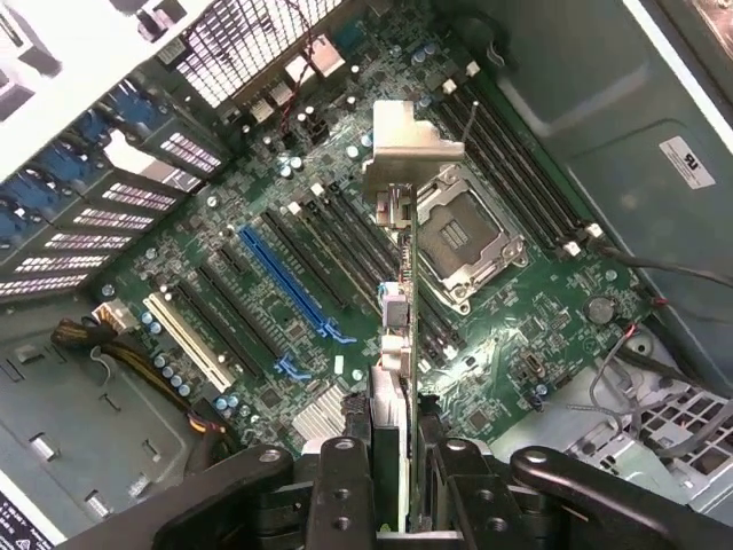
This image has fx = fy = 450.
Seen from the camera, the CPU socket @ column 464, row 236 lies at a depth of 33 cm.
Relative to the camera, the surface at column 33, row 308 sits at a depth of 27 cm.
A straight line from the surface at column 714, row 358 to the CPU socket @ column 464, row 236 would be 21 cm long.
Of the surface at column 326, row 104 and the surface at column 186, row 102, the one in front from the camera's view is the surface at column 186, row 102.
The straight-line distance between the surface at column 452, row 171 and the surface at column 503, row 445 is 21 cm.
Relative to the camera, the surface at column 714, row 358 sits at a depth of 33 cm.
